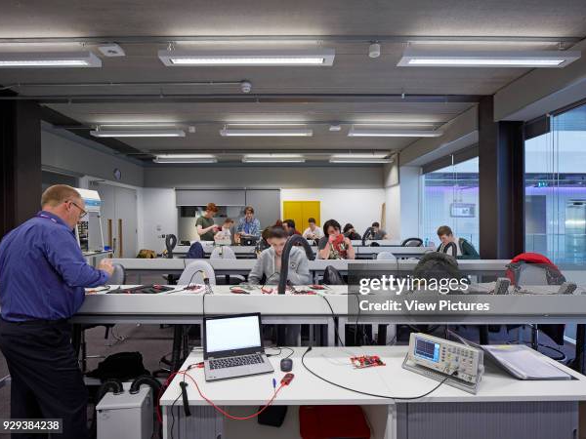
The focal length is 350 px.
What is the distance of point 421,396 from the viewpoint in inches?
60.0

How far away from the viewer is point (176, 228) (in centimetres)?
1020

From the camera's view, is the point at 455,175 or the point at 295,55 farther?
the point at 455,175

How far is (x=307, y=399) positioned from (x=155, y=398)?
4.12 feet

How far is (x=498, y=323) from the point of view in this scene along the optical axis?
6.61 ft

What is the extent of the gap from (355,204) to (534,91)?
20.7 feet

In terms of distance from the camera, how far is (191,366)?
71.3 inches

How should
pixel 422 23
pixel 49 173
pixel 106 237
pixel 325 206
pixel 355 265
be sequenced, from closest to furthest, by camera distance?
pixel 422 23
pixel 355 265
pixel 49 173
pixel 106 237
pixel 325 206

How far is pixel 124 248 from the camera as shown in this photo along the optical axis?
30.3ft

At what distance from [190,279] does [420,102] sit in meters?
4.23

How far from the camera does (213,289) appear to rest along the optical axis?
2.50 m

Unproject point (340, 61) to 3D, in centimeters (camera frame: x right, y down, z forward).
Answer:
(53, -175, 394)

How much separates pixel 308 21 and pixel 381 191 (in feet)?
24.6

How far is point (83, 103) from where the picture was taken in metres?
5.23

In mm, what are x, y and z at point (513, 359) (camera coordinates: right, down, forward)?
(1159, 738, 1863)

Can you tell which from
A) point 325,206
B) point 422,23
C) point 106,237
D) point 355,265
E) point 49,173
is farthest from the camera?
point 325,206

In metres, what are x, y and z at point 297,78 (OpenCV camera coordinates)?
(0.06, -1.75, 4.40)

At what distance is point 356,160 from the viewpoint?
9480 millimetres

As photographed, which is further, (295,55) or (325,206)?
(325,206)

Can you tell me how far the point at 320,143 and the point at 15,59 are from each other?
226 inches

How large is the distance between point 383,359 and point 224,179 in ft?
28.5

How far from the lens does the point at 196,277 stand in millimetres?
3129

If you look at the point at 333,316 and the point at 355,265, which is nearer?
the point at 333,316
